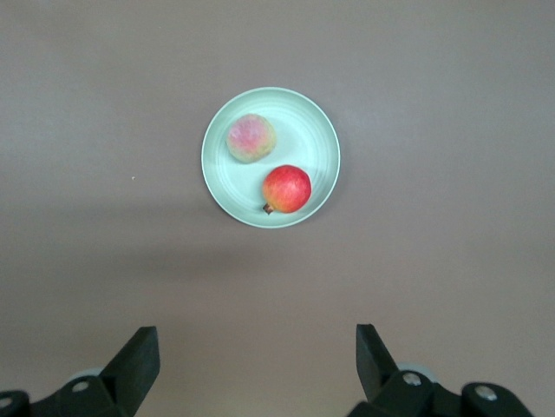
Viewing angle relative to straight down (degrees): 8
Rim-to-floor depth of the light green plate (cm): 1.7
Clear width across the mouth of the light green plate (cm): 21.1
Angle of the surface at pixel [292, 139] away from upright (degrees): 89
